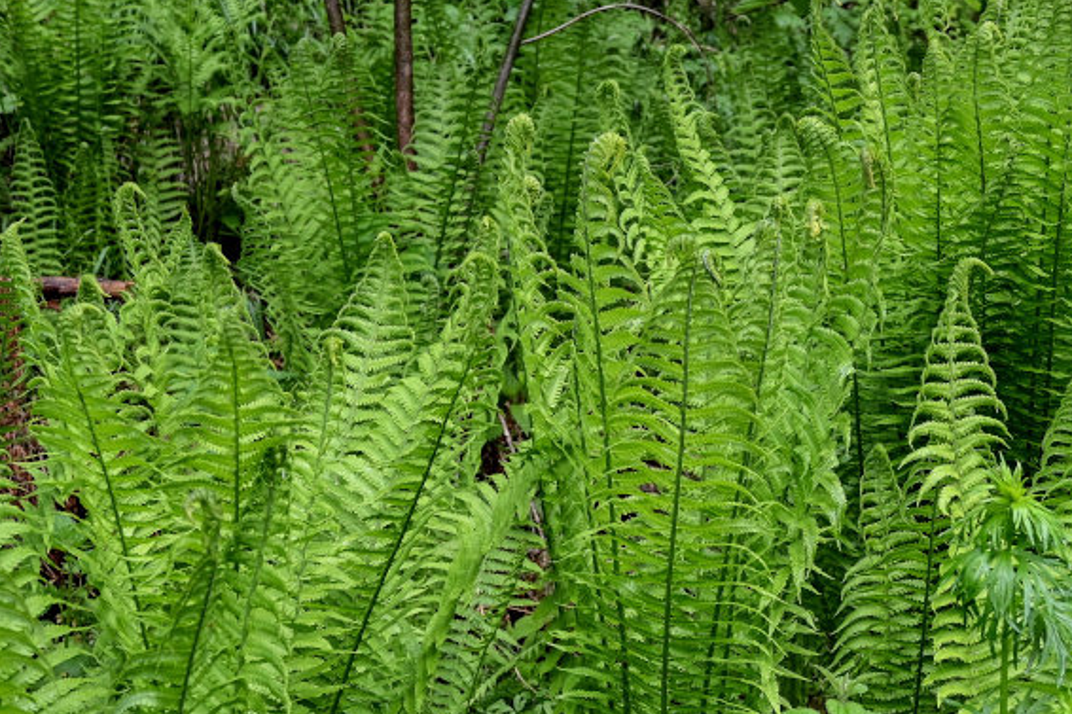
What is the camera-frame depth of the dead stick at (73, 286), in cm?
376.6
